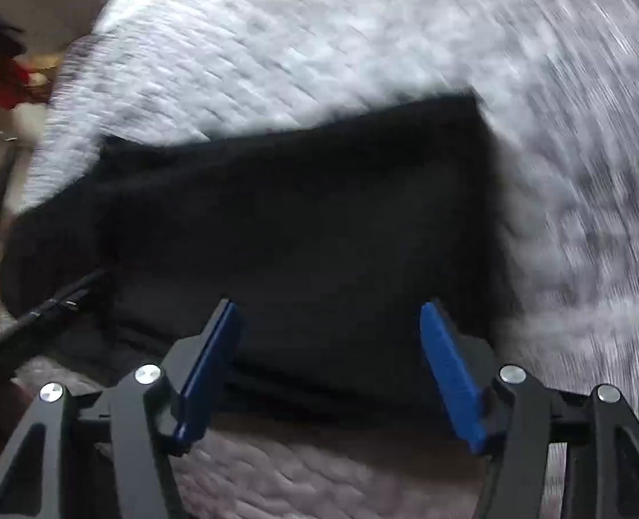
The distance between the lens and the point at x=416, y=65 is 7 inches.
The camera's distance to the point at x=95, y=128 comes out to 16 inches.
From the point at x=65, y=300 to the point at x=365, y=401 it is 8 inches.
